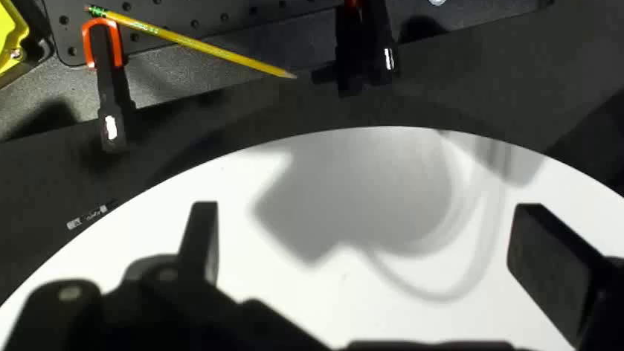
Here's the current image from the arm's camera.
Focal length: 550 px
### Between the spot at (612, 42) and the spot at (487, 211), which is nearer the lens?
the spot at (487, 211)

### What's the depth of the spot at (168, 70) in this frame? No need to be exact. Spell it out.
four hundred sixty-four millimetres

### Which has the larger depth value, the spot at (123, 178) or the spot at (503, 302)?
the spot at (123, 178)

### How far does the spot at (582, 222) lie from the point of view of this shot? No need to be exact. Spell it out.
six hundred twelve millimetres

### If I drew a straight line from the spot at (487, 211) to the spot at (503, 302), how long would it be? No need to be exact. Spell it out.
ninety-eight millimetres

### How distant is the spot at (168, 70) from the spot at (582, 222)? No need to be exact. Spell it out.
four hundred fifty-nine millimetres

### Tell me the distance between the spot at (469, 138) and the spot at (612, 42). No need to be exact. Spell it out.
one thousand one hundred eighty-eight millimetres

